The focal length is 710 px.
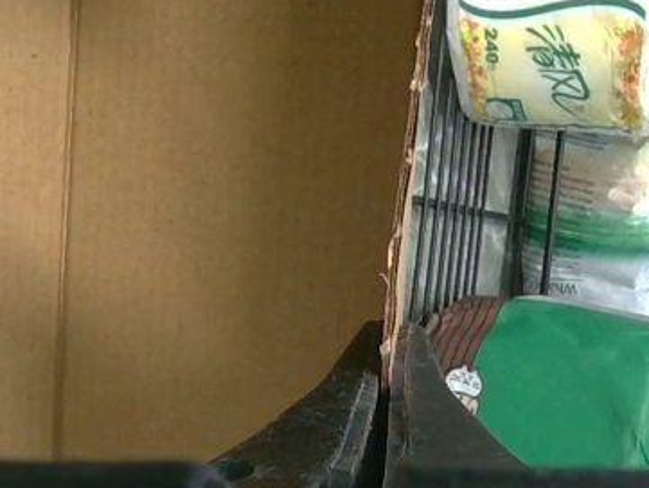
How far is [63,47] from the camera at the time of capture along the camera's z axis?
167 millimetres

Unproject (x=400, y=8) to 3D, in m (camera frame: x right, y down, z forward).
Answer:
(0.016, -0.049, 0.148)

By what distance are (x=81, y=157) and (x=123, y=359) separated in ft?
0.158

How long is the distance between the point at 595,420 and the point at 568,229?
0.188 meters

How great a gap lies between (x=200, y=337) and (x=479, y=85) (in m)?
0.217

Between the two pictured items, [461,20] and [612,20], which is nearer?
[612,20]

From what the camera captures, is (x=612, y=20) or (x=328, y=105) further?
(x=612, y=20)

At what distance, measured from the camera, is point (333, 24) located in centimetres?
15.3

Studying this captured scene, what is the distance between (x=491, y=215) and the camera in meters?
0.437

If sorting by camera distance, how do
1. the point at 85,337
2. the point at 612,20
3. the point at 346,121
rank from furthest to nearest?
the point at 612,20
the point at 85,337
the point at 346,121

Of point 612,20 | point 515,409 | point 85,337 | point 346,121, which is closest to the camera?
point 346,121

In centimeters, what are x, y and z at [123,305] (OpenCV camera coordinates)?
(-4.7, 1.4, 17.3)

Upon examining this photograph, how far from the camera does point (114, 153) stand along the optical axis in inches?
6.68

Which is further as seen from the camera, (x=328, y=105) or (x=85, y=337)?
(x=85, y=337)

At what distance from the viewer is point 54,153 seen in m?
0.170

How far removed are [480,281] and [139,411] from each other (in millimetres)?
303

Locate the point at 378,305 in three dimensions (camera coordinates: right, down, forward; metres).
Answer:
(0.012, 0.013, 0.155)

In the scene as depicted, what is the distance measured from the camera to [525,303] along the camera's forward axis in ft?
1.101

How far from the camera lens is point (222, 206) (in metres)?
0.164

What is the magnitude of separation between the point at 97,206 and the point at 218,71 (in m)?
0.043

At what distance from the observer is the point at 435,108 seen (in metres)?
0.357

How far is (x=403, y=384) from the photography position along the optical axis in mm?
106

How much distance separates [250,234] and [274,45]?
4.2 centimetres
